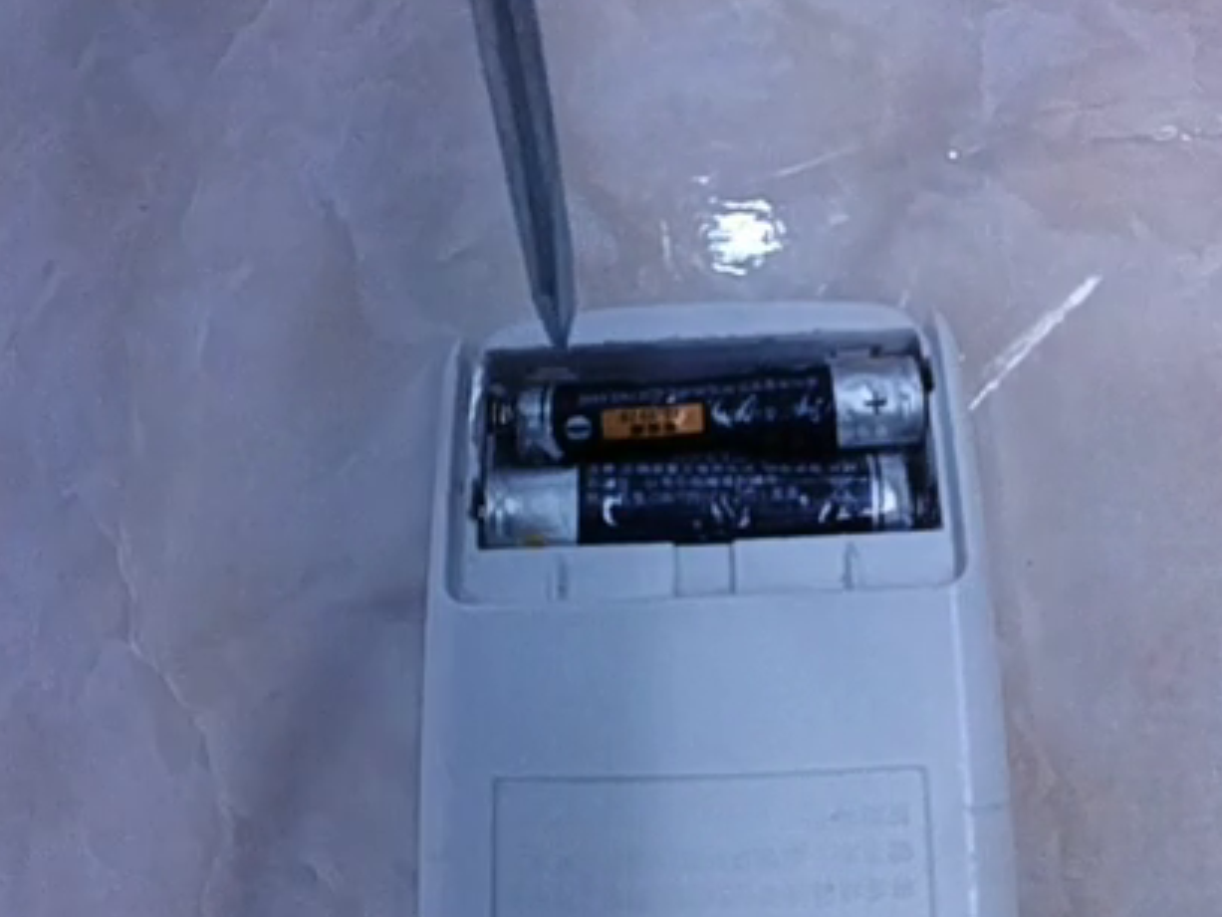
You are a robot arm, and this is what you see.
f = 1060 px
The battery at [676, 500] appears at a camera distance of 4 inches.
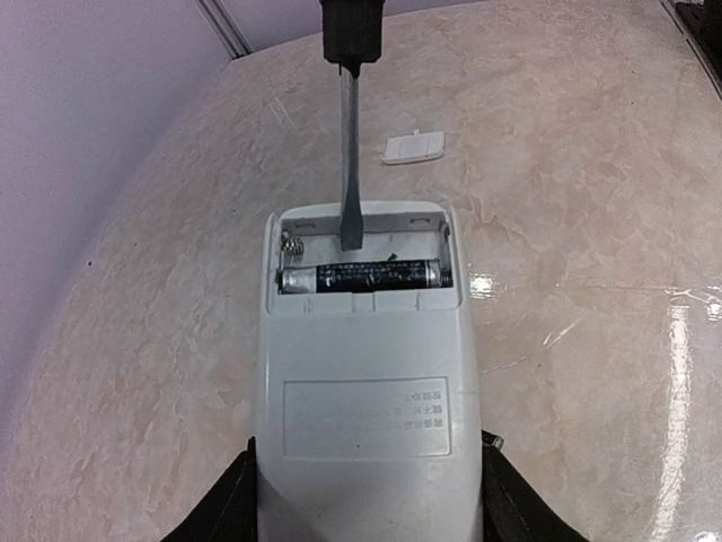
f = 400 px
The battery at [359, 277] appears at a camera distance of 4 inches.
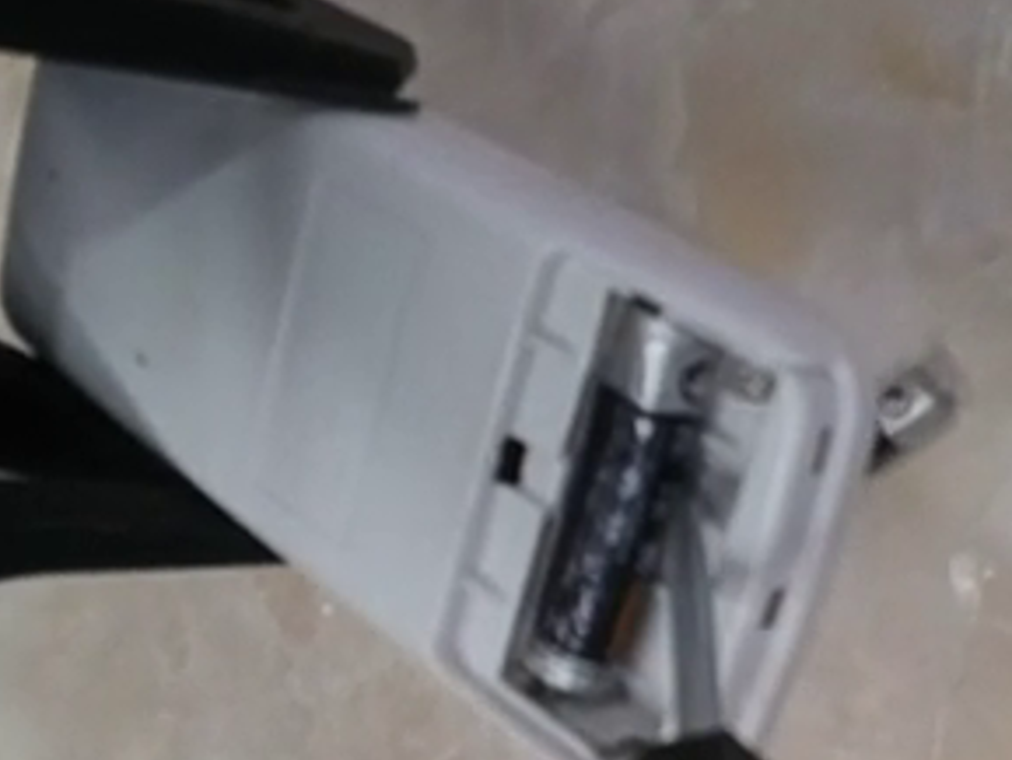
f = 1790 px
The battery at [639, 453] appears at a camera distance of 7 inches.
